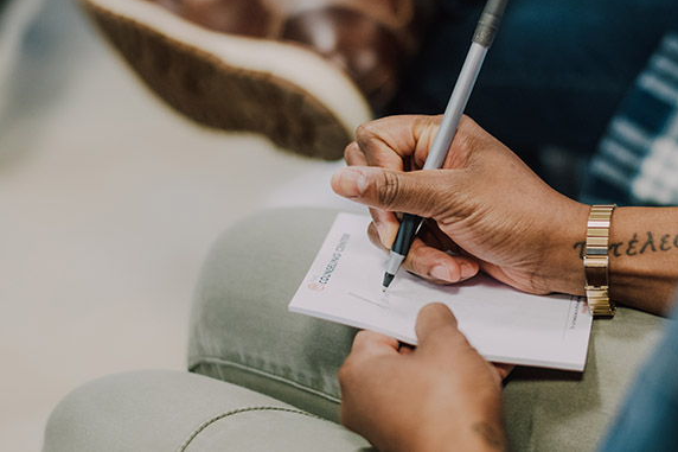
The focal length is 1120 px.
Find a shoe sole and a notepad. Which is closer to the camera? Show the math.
Shoe sole: pixel (230, 75), depth ~ 76.1 cm
Notepad: pixel (468, 301), depth ~ 53.5 cm
Compare the depths: 53.5 < 76.1
Answer: notepad
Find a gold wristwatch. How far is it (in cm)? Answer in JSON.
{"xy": [597, 261], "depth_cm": 54.3}
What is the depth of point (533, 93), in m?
0.798
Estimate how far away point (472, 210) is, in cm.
53.7
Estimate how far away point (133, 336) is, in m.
0.736
